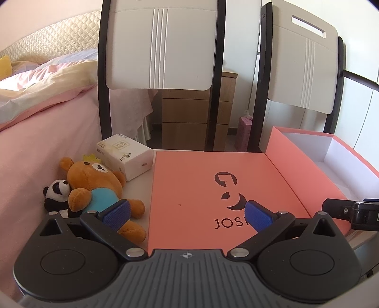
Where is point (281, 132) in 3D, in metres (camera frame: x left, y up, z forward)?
(-0.254, 0.072, 0.425)

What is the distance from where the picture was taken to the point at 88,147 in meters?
0.400

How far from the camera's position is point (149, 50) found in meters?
0.379

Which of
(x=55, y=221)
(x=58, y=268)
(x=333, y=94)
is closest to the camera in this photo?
(x=58, y=268)

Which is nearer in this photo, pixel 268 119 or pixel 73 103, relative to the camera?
pixel 73 103

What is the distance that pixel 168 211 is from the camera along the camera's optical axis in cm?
28.0

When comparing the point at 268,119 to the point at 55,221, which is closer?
the point at 55,221

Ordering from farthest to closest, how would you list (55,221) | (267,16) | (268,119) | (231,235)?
(268,119) > (267,16) > (231,235) > (55,221)

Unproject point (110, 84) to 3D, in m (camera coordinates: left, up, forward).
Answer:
(0.207, 0.200, 0.414)

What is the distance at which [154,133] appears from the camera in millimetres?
1106

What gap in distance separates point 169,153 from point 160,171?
0.076 m

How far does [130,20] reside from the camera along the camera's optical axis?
335 mm

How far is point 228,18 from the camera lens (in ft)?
3.114

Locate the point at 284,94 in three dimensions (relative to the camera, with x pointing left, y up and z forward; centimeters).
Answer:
(-27.6, 18.3, 42.1)

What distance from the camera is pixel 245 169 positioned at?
0.394m

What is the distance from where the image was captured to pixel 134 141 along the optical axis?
0.423m

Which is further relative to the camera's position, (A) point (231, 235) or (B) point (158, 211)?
(B) point (158, 211)

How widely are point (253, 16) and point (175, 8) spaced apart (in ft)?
3.433

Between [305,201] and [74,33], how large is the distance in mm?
1528

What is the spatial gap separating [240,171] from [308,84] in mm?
352

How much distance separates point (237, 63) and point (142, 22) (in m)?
1.008

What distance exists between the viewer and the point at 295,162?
0.334 m

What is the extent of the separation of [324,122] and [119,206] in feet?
2.356
